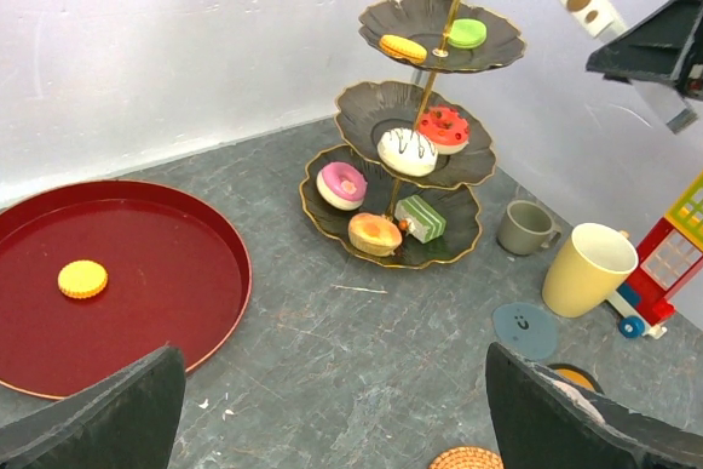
The yellow mug: how long? [millimetres]
Tip to tip, the yellow mug measures about 121 mm.
For this photo, is the tray at pixel column 47, row 342 or the yellow mug closer to the camera?
Of the tray at pixel column 47, row 342 and the yellow mug, the camera is closer to the tray.
Tell me the width of the white iced cake in the real world. [millimetres]
The real-world width of the white iced cake is close to 65 mm.
Is the yellow mug's width under 110 mm? Write 1 for yes and 0 for no.
1
